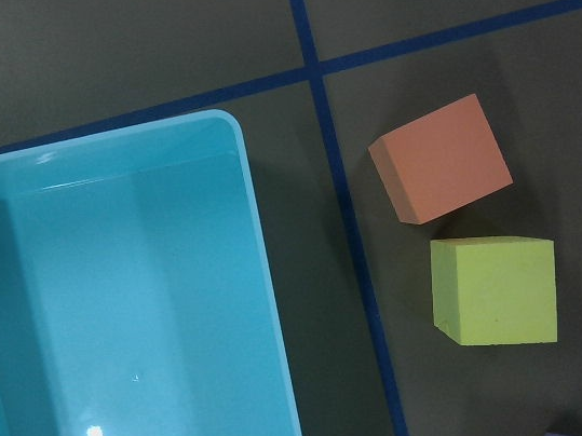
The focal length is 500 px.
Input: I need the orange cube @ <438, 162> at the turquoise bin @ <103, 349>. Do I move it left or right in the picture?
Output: left
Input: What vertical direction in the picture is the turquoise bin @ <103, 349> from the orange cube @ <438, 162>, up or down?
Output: down
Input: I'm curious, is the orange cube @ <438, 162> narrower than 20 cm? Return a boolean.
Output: true
